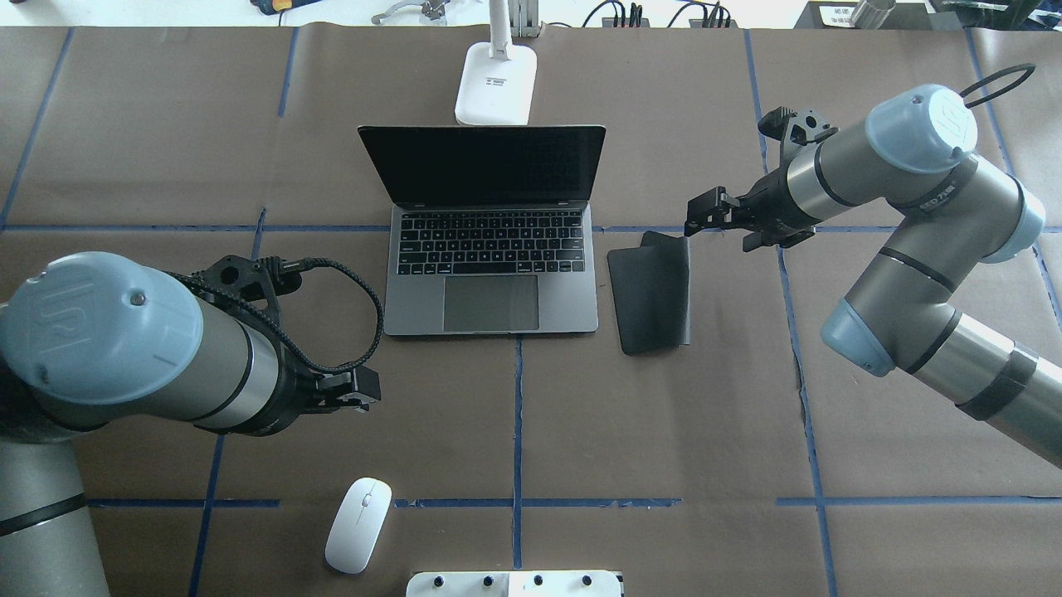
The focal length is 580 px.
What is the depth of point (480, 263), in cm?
86.1
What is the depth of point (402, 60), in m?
1.018
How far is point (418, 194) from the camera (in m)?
0.901
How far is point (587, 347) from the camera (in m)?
0.830
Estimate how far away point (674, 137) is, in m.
0.966
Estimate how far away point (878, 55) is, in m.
1.025
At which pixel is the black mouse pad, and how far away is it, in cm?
(651, 279), 86.2 cm
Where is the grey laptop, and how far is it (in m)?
(490, 232), 0.890 m
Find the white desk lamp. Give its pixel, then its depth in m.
(495, 86), 0.966 m
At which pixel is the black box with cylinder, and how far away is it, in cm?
(864, 13), 107.7 cm
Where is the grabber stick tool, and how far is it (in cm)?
(433, 9), 116.9 cm
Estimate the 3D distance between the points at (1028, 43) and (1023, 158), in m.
0.258
